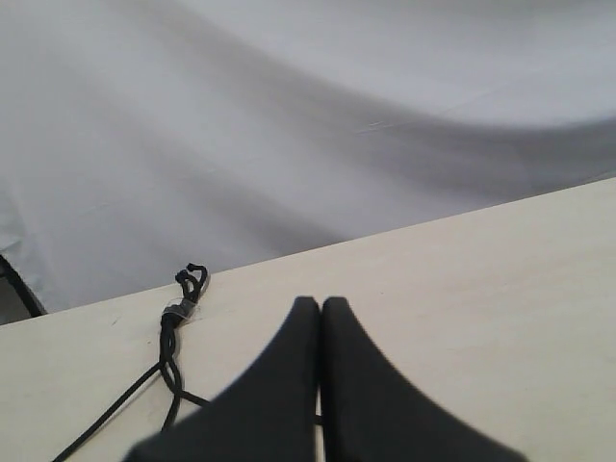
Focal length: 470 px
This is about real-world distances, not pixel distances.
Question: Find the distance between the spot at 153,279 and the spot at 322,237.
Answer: About 40.8 centimeters.

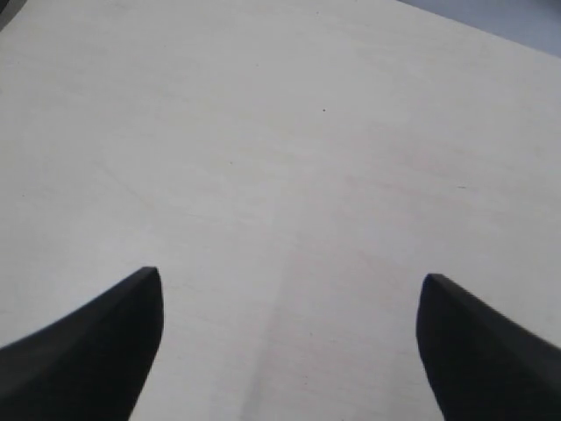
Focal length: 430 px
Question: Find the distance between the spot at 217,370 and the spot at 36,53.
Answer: About 27.3 centimeters.

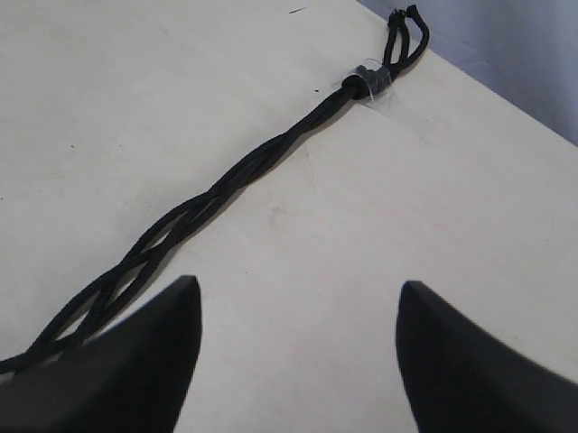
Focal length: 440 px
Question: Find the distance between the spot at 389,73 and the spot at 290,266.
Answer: About 21.5 centimeters.

